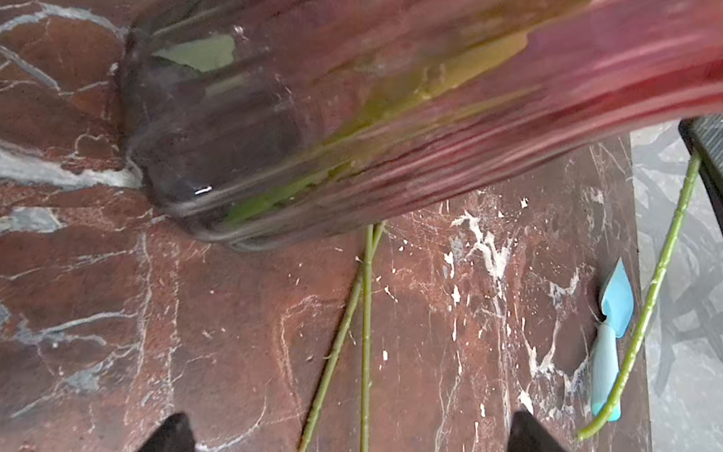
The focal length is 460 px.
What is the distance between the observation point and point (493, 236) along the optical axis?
0.376 metres

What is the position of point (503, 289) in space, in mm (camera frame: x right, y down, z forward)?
(115, 47, 381)

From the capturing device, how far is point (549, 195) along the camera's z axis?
0.472 m

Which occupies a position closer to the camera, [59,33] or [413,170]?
[413,170]

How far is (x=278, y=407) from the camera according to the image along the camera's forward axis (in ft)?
0.701

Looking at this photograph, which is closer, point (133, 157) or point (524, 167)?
point (524, 167)

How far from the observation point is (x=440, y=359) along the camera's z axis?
31.0 centimetres

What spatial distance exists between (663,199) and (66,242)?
2.838 ft

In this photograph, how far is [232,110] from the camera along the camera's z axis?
0.124m

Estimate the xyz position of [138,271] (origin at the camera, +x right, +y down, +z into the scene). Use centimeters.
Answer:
(-8.3, 1.5, 17.0)

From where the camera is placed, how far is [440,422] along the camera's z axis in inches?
11.99

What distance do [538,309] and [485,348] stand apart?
4.04 inches

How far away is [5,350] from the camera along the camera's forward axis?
0.140 m

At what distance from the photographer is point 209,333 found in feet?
0.623

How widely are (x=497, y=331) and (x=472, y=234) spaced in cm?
7.6

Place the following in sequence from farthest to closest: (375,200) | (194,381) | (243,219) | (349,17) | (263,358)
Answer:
(263,358) → (194,381) → (243,219) → (375,200) → (349,17)

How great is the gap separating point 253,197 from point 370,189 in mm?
39

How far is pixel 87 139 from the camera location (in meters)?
0.158

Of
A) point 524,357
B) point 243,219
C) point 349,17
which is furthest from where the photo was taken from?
point 524,357

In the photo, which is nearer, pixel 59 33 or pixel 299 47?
pixel 299 47

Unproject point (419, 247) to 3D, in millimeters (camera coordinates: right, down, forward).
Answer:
(38, 11, 300)

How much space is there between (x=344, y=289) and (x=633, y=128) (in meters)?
0.179

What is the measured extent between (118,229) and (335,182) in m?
0.093
